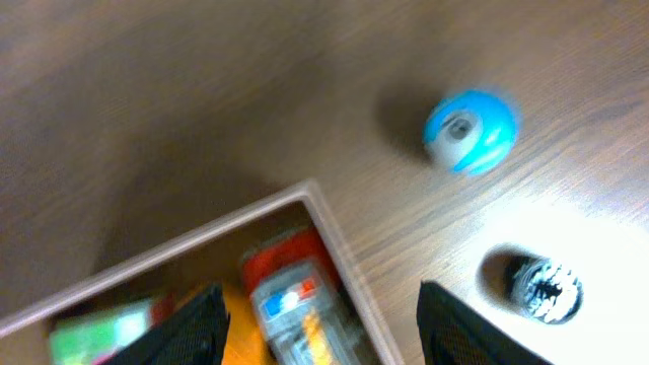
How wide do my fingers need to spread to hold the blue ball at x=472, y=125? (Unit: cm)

5.7 cm

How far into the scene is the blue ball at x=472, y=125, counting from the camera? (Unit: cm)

21.0 cm

